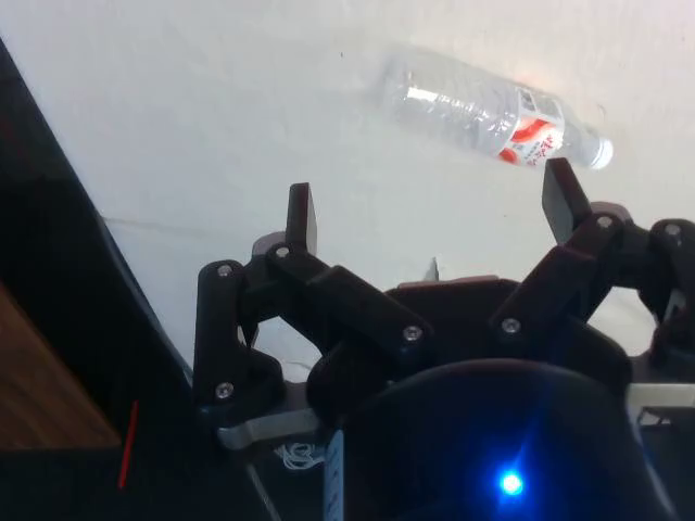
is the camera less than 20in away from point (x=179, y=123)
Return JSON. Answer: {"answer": false}
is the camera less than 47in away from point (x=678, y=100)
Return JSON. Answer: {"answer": true}
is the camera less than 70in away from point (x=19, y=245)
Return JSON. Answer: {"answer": true}
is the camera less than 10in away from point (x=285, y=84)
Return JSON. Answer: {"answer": false}
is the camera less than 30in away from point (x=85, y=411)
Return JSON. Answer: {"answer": false}
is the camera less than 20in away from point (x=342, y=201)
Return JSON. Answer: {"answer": false}
